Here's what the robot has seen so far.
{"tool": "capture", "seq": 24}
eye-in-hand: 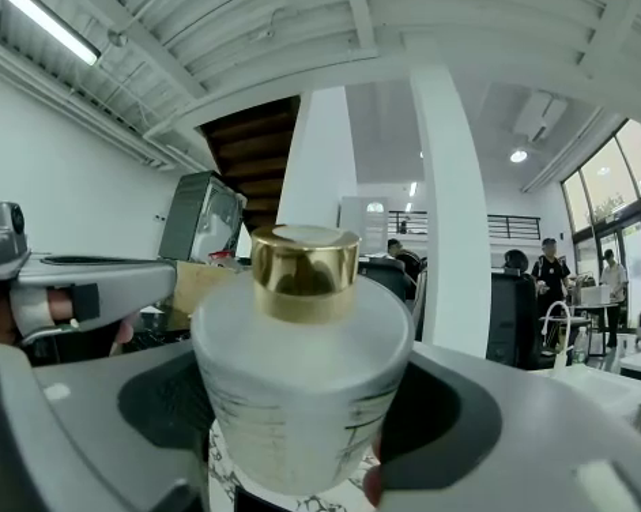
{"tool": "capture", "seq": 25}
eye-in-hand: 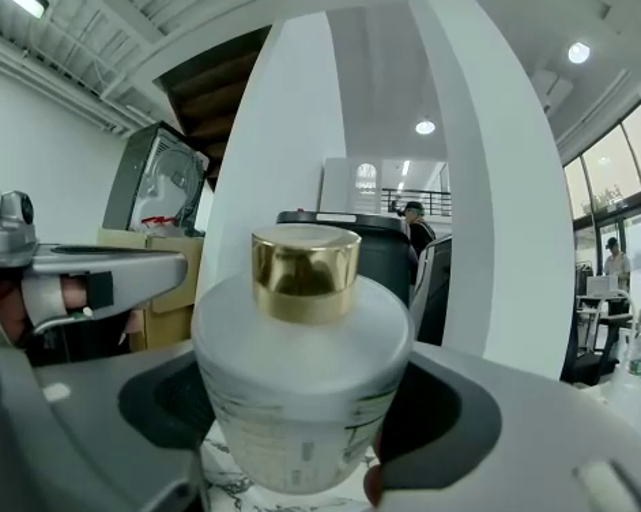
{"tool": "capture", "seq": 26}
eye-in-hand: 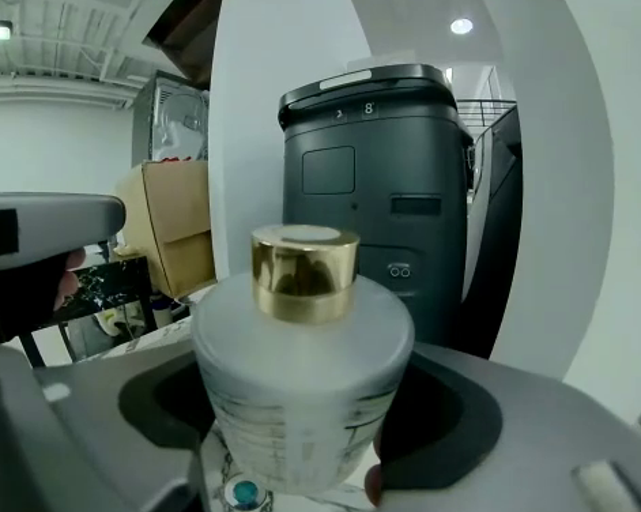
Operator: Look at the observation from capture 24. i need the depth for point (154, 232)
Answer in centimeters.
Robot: 264.0
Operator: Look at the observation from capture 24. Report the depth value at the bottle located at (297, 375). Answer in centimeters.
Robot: 6.0
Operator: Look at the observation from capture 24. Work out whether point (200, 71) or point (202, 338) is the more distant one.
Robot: point (200, 71)
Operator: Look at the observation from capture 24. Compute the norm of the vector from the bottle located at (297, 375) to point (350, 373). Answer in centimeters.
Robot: 1.7
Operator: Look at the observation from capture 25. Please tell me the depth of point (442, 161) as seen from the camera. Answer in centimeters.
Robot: 528.9
